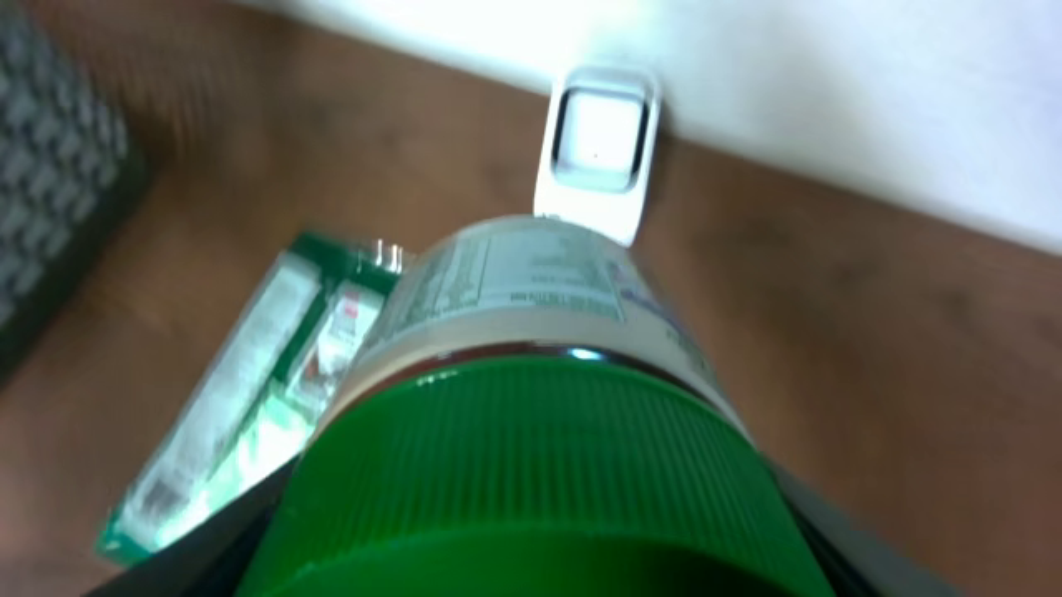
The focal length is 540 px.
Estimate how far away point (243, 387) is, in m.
0.443
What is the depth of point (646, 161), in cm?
43.4
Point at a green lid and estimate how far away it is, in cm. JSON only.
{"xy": [533, 475], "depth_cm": 5.2}
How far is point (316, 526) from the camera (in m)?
0.056
